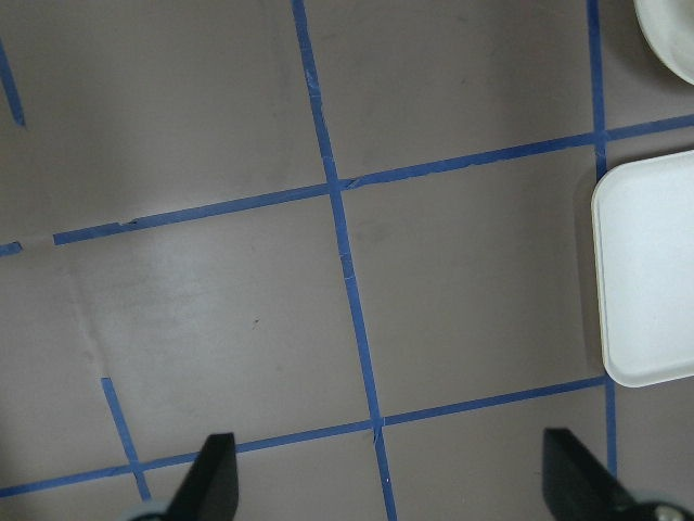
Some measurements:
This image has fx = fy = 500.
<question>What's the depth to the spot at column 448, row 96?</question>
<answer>0.423 meters</answer>
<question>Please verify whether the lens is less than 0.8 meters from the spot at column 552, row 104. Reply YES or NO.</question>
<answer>YES</answer>
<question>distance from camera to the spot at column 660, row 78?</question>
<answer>0.427 meters</answer>
